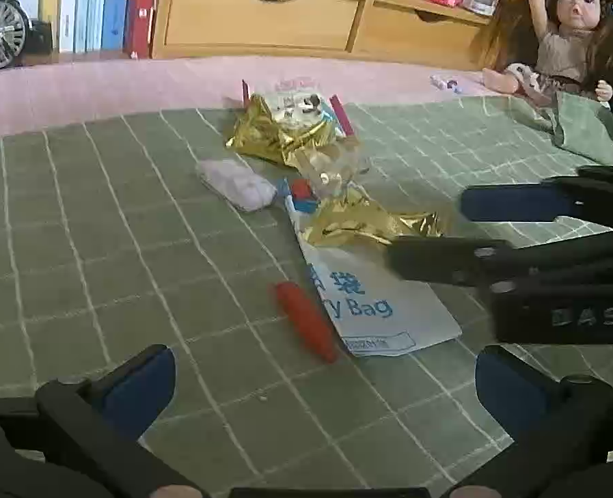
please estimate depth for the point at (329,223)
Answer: 25.9 centimetres
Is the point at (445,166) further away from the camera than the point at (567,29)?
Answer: no
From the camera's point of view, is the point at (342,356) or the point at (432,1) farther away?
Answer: the point at (432,1)
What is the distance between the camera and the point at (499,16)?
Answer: 65.4 centimetres
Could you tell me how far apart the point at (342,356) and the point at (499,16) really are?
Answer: 64.6 centimetres
